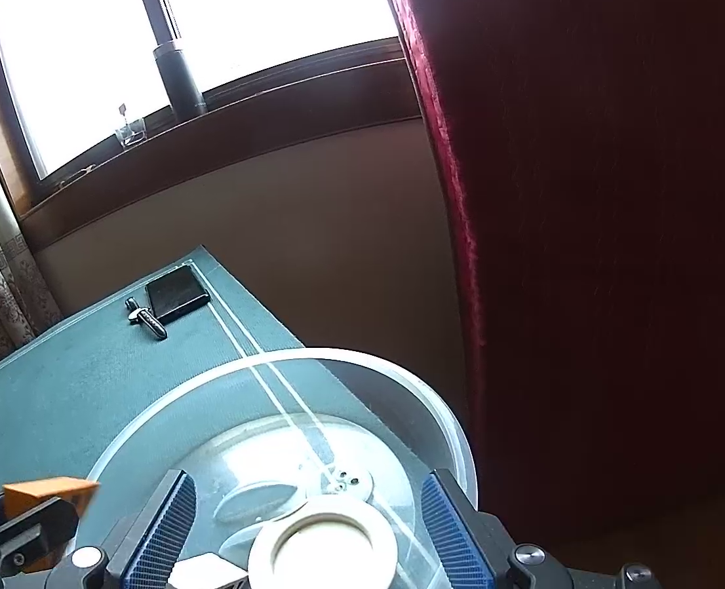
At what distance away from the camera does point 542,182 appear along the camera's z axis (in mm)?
413

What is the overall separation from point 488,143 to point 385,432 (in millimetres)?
339

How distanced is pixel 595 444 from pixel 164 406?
1.977 ft

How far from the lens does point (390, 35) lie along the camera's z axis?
71.4 centimetres

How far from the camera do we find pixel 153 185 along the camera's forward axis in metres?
0.733

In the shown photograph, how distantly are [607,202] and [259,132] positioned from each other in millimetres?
571

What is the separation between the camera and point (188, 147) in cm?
69.6

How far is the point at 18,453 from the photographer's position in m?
0.270

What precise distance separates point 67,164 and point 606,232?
1.107m

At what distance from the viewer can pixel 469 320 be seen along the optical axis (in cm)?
58.7

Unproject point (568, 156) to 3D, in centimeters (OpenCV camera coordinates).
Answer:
(22.9, -16.0, 39.1)

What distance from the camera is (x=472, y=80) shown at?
0.388 metres

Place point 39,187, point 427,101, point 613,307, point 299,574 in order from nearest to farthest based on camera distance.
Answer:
1. point 299,574
2. point 613,307
3. point 427,101
4. point 39,187

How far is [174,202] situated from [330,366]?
648mm

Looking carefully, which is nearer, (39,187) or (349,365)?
(349,365)

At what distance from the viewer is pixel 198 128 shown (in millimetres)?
679

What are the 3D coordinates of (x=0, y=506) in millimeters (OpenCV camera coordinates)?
(-156, 85, 102)

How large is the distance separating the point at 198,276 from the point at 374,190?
13.66 inches

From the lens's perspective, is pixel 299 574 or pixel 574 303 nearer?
pixel 299 574

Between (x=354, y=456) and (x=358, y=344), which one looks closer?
(x=354, y=456)

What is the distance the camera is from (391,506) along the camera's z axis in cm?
18.3

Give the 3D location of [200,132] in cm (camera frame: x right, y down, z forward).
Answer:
(-29.3, -32.1, 68.3)

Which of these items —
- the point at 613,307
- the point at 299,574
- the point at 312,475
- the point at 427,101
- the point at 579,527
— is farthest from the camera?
the point at 579,527
